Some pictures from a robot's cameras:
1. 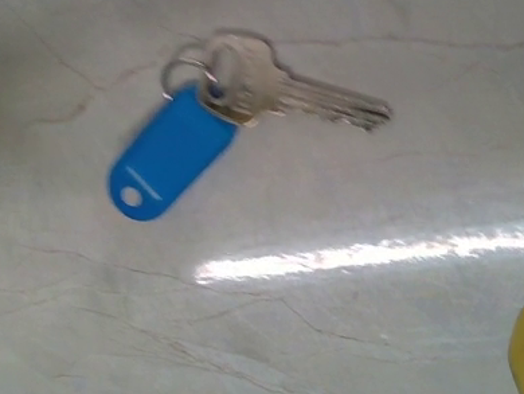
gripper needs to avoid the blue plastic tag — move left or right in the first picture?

right

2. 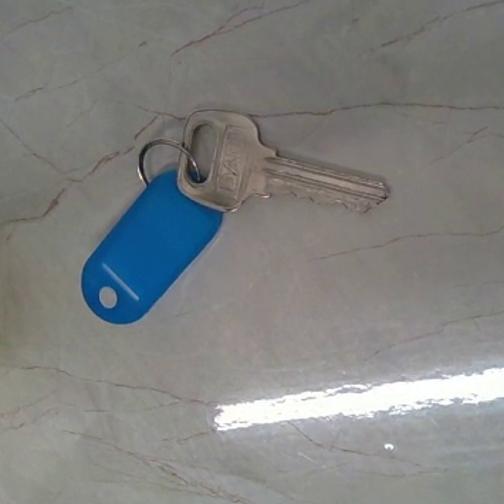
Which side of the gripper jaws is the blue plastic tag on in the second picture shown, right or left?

left

